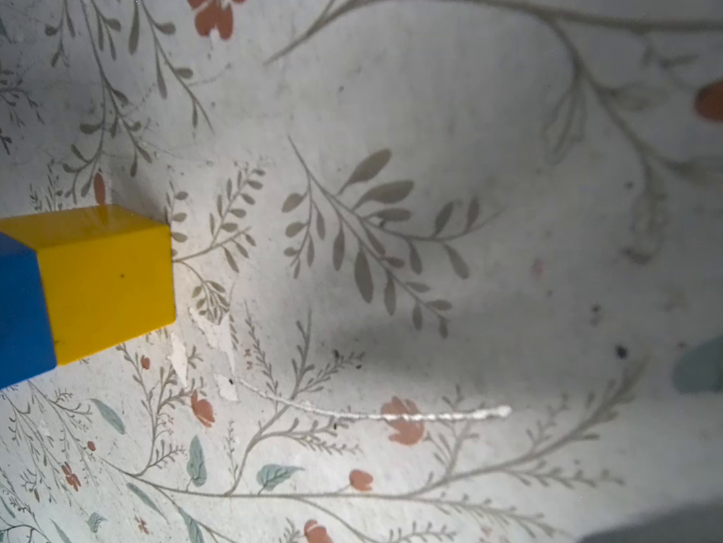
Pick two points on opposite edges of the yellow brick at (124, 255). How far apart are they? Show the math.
True size ~ 3.7 cm
Edges: (43, 286), (170, 239)
Apparent size = sqrt((170 - 43)**2 + (286 - 239)**2) = 135 px
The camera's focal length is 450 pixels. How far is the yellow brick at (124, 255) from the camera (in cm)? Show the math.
Depth = focal length * true size / apparent size = 450 * 3.7 / 135 = 12.3 cm
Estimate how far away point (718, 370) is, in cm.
7.1
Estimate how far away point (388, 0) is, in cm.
8.3
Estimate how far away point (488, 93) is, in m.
0.078
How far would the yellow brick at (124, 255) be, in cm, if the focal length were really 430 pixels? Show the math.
Depth = focal length * true size / apparent size = 430 * 3.7 / 135 = 11.8 cm
